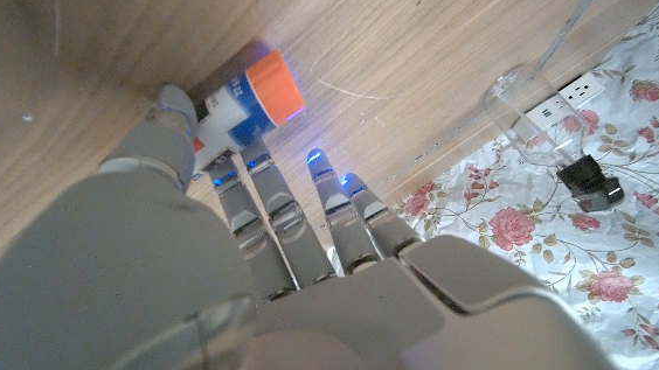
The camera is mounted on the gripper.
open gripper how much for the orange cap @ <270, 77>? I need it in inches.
0.7 in

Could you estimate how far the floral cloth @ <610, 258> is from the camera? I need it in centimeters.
48.5 cm

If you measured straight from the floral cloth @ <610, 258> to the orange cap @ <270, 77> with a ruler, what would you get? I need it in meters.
0.689 m

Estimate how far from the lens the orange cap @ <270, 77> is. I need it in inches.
4.4 in

